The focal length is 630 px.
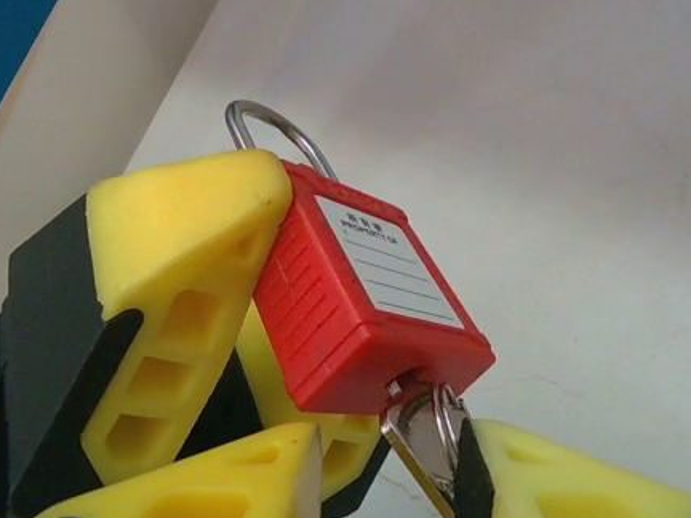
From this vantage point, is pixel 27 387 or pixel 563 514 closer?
pixel 563 514

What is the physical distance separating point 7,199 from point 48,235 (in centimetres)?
65.4

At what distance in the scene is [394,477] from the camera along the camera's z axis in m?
0.290

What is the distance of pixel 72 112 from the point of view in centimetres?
70.5

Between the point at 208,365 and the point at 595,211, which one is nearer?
the point at 208,365

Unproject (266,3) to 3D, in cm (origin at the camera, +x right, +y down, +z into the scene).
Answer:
(-7.5, -24.4, 59.3)

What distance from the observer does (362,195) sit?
13.5 cm

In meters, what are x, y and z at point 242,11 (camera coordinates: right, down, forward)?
(-0.104, -0.250, 0.629)

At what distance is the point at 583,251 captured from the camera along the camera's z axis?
0.259 metres

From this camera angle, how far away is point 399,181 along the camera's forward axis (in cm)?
36.0

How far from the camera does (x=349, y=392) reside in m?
0.107

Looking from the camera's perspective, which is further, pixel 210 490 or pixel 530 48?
pixel 530 48

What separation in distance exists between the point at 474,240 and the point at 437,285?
0.185 meters

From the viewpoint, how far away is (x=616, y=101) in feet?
0.891

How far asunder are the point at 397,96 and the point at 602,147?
15.6cm

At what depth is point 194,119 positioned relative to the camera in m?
0.614

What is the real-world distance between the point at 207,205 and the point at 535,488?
0.072 meters
